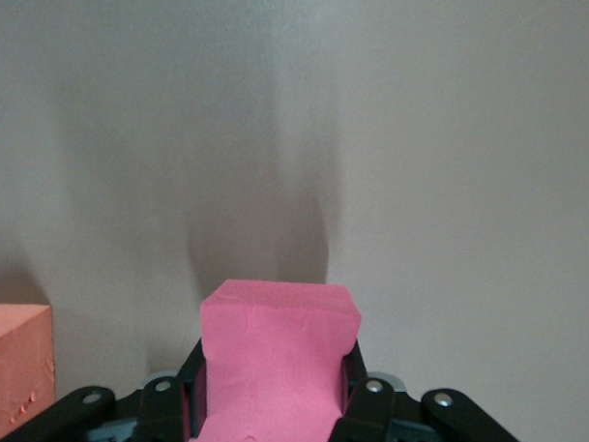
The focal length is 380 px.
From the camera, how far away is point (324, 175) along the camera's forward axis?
0.207 metres

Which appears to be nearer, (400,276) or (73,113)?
(73,113)

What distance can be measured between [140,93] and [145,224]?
0.067 metres

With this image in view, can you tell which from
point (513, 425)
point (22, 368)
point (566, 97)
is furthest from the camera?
point (513, 425)

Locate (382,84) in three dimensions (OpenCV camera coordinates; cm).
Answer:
(4.8, -7.4, 20.3)

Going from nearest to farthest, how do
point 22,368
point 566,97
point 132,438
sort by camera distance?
1. point 132,438
2. point 22,368
3. point 566,97

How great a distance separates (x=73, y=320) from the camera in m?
0.204

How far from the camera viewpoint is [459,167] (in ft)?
0.701

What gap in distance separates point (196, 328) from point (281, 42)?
0.530ft

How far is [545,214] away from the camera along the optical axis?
8.77 inches

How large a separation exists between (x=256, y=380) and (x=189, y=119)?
0.133 m

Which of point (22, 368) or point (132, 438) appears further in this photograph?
point (22, 368)

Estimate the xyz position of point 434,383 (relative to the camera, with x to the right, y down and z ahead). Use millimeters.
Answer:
(88, 102, 230)

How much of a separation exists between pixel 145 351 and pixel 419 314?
0.526 ft

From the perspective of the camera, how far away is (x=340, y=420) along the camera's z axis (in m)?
0.091

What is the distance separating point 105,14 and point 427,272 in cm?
21.8

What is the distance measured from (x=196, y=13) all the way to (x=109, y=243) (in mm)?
127

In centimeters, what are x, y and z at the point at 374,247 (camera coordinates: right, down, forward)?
(4.6, 1.5, 21.5)

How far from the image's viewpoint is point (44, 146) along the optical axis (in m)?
0.191

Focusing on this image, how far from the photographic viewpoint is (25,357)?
0.592 feet

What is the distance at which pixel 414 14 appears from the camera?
0.200 meters

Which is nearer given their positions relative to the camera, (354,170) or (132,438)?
(132,438)

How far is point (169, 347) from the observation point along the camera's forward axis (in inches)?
8.29
